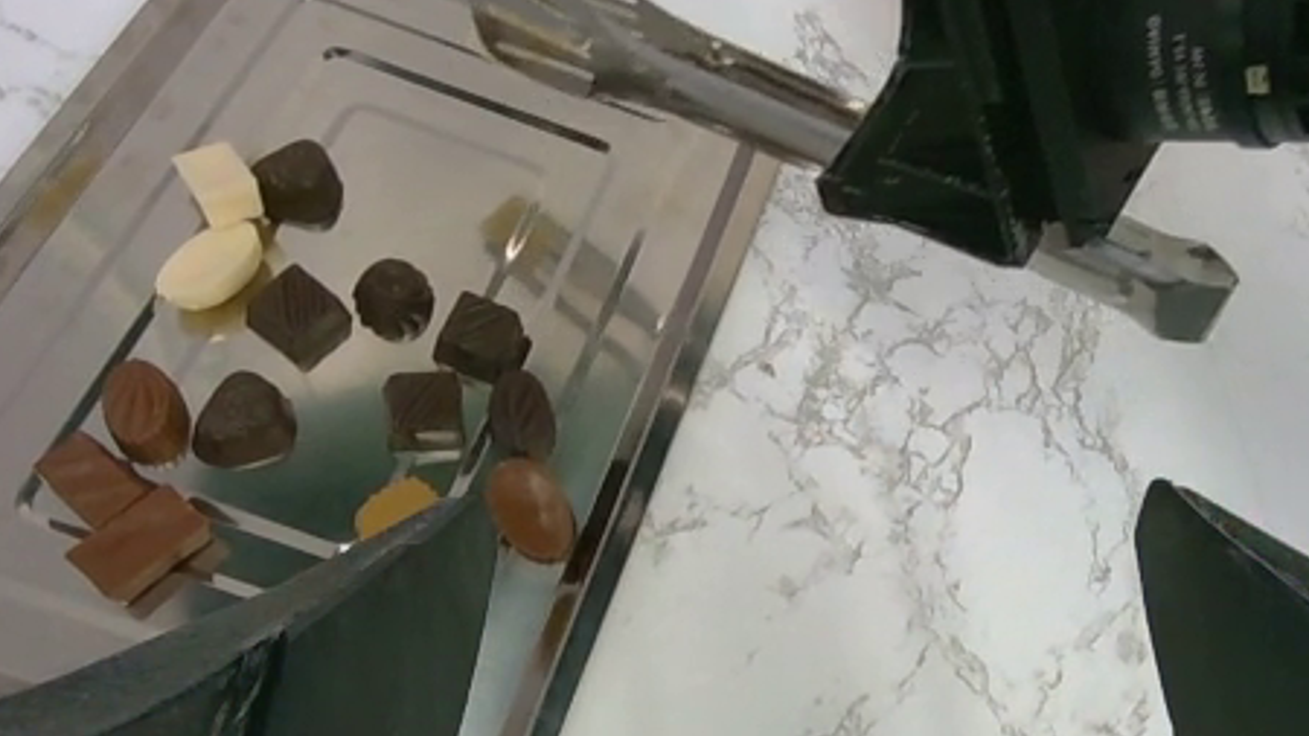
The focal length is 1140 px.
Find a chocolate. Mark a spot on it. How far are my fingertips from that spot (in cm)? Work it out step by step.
Where the fingertips would meet: pixel (809, 522), depth ≈ 14.9 cm
Chocolate: pixel (298, 312), depth ≈ 40.3 cm
Ahead = object depth − fingertip depth = 40.3 − 14.9 = 25.4 cm
Right of the fingertips ≈ -18.5 cm
Down from the fingertips ≈ -4.2 cm
Total distance = √(ahead² + right² + down²) = √(25.4² + (-18.5)² + (-4.2)²) = 31.7 cm
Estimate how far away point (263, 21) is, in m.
0.470
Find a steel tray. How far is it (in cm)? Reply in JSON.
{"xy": [455, 158], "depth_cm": 46.4}
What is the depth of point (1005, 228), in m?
0.306
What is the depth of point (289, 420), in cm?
39.8
